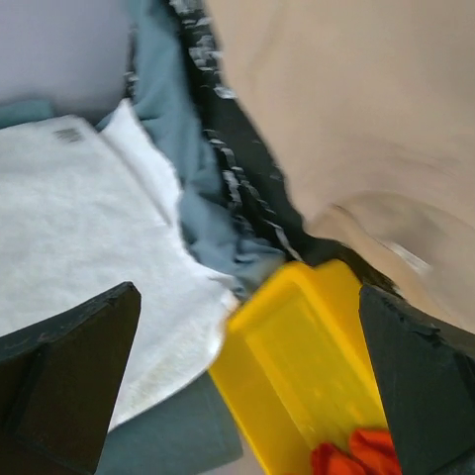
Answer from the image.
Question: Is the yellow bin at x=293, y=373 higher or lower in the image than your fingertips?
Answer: Lower

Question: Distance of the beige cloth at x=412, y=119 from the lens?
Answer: 24.3 cm

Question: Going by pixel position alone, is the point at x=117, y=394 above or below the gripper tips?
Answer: Below

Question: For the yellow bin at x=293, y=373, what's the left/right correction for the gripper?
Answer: Right by 4.6 cm

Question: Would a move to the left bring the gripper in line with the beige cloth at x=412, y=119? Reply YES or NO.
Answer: NO

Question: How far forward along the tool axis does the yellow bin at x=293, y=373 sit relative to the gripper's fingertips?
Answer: 8.7 cm

